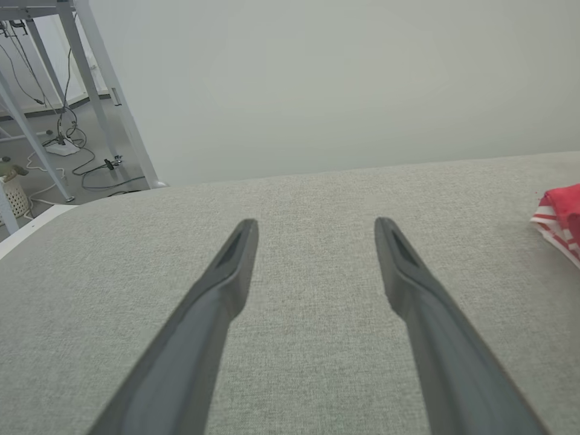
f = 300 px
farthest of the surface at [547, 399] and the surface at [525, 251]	the surface at [525, 251]
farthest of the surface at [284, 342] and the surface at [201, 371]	the surface at [284, 342]
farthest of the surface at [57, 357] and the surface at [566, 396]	the surface at [57, 357]
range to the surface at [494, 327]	18.5 centimetres
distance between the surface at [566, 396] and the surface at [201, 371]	20.3 centimetres
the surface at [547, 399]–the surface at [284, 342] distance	15.3 centimetres
